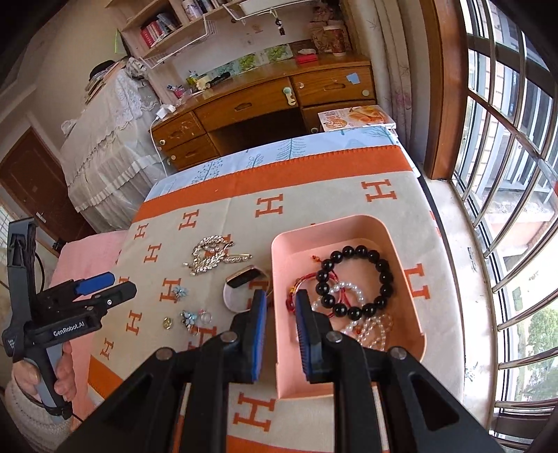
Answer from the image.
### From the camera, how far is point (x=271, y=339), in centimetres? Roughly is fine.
Close to 23 cm.

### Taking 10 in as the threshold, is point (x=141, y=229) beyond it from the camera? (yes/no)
yes

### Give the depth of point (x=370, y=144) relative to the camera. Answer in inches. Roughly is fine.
About 14 in from the camera.

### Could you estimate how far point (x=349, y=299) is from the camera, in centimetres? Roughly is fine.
Looks like 22 cm.

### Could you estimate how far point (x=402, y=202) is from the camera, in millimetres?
265 mm, roughly.

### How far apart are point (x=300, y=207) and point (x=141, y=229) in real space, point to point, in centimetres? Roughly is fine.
Just about 40 cm.

